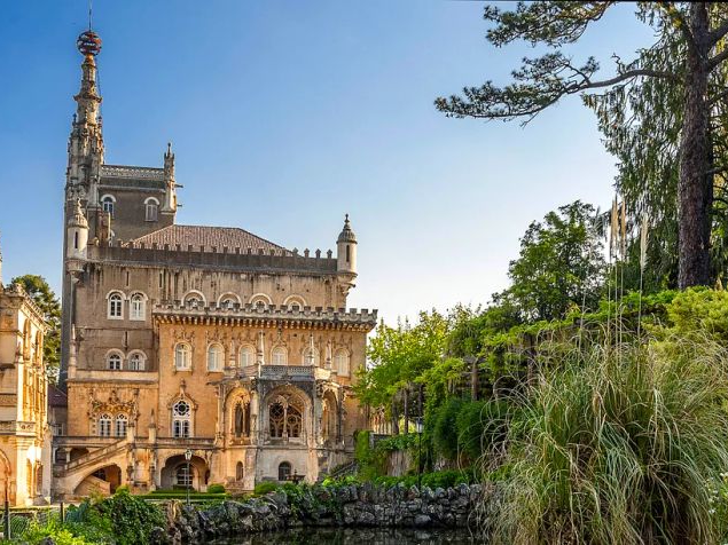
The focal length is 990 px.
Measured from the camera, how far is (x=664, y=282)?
23820 millimetres

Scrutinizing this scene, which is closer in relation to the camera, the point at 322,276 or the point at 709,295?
the point at 709,295

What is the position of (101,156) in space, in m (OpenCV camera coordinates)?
(-16.18, -7.17, 61.45)

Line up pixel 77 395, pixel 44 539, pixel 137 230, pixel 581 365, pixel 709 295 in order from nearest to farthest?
pixel 581 365
pixel 44 539
pixel 709 295
pixel 77 395
pixel 137 230

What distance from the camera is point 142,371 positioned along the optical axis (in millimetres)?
48666

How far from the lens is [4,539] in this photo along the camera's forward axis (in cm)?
1325

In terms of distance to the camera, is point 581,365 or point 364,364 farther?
point 364,364

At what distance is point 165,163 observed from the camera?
60.0m

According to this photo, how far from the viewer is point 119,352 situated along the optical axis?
167 ft

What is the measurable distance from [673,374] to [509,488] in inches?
67.3

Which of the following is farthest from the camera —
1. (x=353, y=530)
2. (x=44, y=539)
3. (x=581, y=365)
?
(x=353, y=530)

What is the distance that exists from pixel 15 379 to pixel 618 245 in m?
34.9

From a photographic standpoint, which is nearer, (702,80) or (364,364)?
(702,80)

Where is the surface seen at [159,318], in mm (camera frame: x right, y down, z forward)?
(-9974, 2270, 48687)

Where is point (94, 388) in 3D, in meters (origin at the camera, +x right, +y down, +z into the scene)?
(-12.86, 5.56, 47.60)

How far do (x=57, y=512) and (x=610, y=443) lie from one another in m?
13.0

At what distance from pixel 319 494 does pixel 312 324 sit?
2851 centimetres

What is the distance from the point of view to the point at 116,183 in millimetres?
59183

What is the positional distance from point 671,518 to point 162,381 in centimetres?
4251

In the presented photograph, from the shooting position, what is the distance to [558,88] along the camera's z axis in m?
20.0

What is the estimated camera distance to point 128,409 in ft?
156

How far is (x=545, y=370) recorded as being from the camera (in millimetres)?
9495

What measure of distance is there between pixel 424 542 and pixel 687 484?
9791 mm
